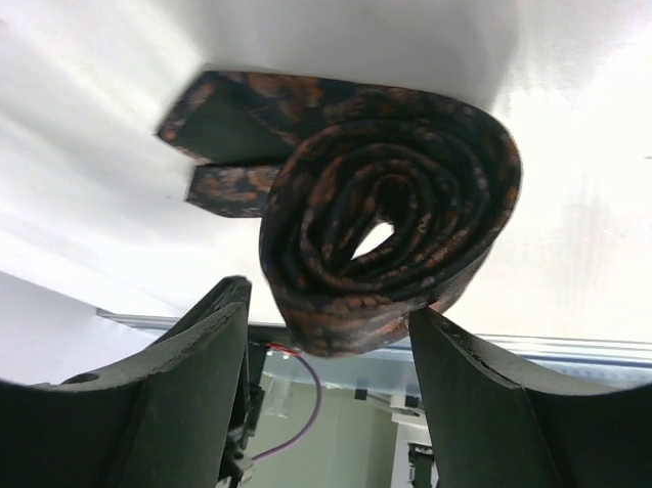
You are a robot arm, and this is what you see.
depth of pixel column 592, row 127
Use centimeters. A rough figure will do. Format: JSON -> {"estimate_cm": 14}
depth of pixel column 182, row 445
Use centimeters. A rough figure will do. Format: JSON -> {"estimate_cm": 9}
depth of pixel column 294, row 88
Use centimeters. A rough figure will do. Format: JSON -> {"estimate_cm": 15}
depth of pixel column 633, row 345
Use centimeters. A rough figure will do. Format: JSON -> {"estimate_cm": 37}
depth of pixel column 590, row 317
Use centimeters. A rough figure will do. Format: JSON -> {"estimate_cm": 34}
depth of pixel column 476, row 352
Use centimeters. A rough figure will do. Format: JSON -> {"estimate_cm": 10}
